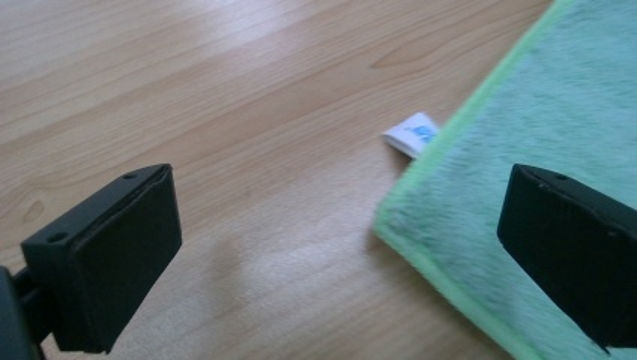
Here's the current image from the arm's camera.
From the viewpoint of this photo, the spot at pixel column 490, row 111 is 146 mm away.
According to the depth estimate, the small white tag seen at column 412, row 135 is 140 mm from the camera.
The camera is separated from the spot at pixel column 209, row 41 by 165 mm.
